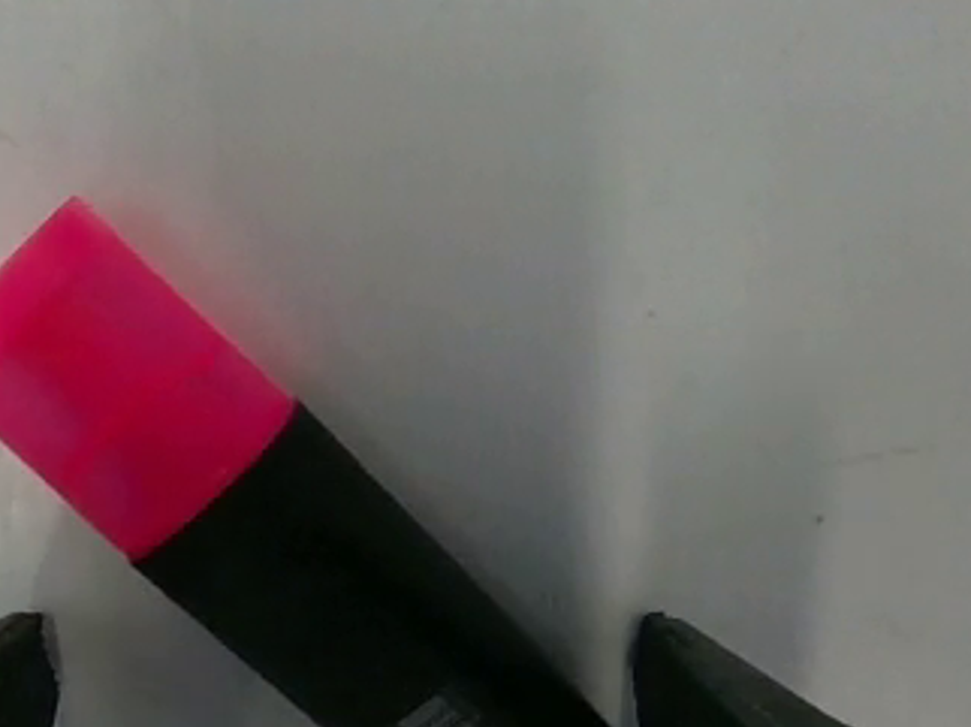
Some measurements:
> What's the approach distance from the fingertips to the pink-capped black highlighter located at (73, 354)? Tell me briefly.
7 mm forward.
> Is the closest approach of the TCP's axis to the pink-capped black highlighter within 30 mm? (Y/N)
N
